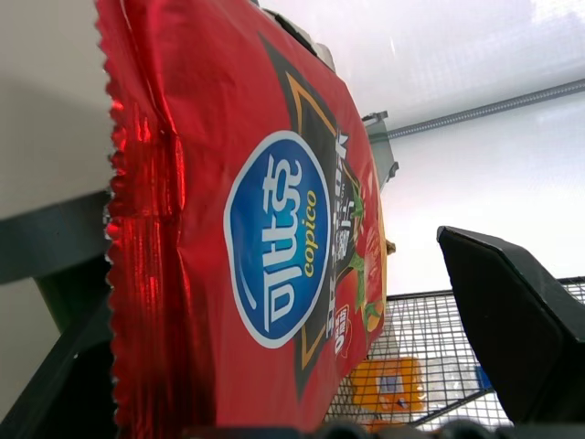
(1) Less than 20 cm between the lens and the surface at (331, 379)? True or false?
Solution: True.
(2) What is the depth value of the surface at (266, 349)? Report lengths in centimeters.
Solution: 8.2
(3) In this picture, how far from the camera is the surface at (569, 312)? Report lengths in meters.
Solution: 0.063
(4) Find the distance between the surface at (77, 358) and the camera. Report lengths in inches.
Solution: 2.5
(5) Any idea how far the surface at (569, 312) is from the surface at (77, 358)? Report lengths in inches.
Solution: 3.4
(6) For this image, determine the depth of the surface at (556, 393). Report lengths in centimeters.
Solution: 6.2
